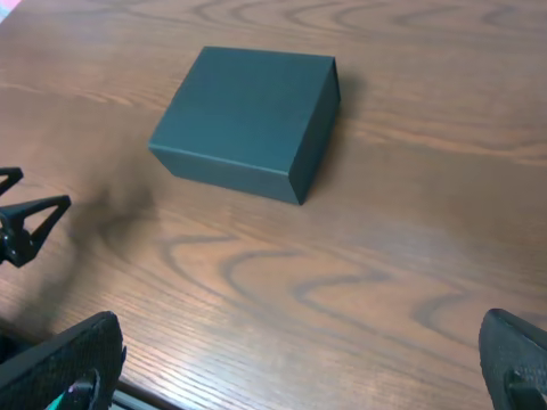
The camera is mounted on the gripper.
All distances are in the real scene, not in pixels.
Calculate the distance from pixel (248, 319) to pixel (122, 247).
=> 8.4 in
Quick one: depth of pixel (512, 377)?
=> 3.0 in
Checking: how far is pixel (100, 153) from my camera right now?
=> 24.3 in
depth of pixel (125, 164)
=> 23.3 in
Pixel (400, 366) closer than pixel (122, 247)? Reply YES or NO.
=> YES
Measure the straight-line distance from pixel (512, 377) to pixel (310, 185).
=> 16.6 in
